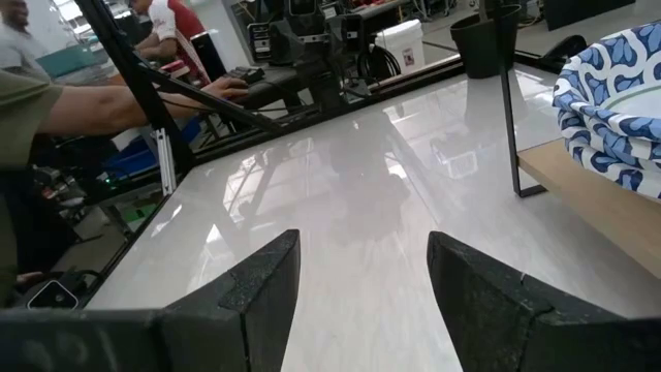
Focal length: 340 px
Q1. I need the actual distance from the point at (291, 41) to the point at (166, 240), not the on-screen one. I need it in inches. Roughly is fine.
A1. approx. 15 in

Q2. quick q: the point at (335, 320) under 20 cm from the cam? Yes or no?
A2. no

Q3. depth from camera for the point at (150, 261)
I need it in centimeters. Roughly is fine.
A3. approx. 48 cm

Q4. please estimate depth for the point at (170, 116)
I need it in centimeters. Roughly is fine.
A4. approx. 72 cm

